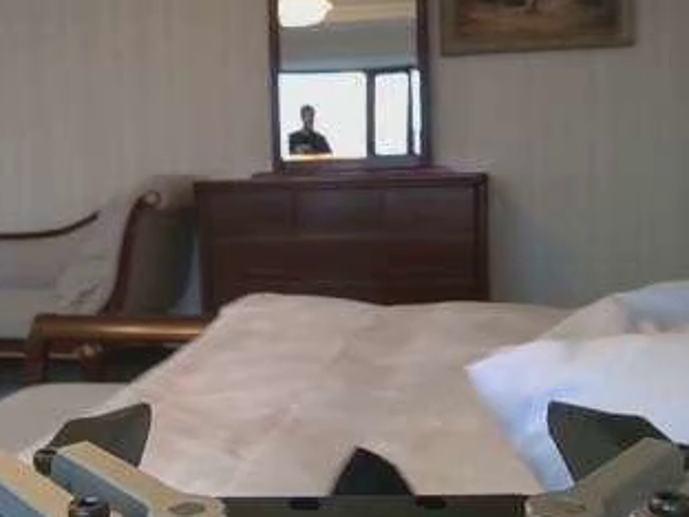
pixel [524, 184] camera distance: 373 cm
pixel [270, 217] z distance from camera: 341 cm
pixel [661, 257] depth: 368 cm
